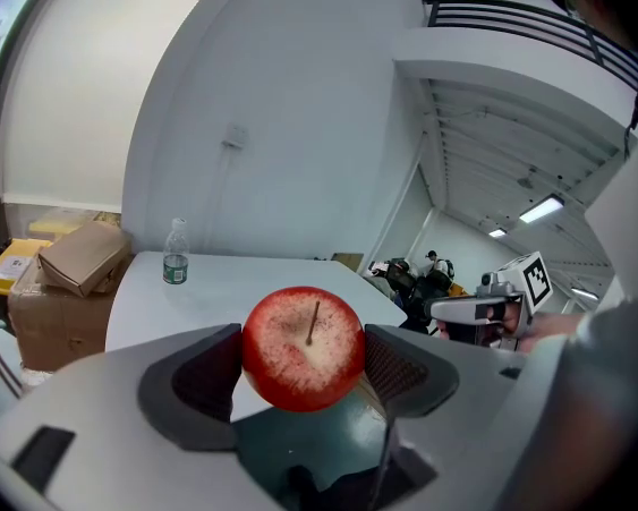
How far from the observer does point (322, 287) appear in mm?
771

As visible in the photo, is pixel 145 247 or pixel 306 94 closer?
pixel 145 247

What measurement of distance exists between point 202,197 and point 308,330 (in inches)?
27.53

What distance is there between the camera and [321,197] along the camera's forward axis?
39.99 inches

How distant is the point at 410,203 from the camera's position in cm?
298.7

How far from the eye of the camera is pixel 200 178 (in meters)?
0.510

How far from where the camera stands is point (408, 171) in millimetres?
1793

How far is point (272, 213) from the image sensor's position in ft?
2.725

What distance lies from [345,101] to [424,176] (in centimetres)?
299.0

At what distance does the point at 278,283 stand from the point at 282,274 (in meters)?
0.080

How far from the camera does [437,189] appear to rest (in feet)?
10.793

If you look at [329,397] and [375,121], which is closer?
[329,397]

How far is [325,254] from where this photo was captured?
4.513ft

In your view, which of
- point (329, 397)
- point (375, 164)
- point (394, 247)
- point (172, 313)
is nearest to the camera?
point (329, 397)

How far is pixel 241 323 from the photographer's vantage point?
1.358 feet

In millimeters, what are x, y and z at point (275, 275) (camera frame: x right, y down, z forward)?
(-179, 87, 698)

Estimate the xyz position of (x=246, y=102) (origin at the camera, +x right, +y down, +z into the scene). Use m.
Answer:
(-0.261, -0.575, 0.469)

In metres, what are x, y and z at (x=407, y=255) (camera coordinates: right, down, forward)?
(2.658, 0.013, 4.897)

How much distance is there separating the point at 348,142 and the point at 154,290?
1175 mm

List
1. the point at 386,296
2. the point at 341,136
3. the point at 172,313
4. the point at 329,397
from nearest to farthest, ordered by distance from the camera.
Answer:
the point at 329,397 < the point at 172,313 < the point at 341,136 < the point at 386,296

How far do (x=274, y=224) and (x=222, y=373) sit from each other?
864 mm

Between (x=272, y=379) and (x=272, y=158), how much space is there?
79.9cm

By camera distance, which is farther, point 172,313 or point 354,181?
point 354,181
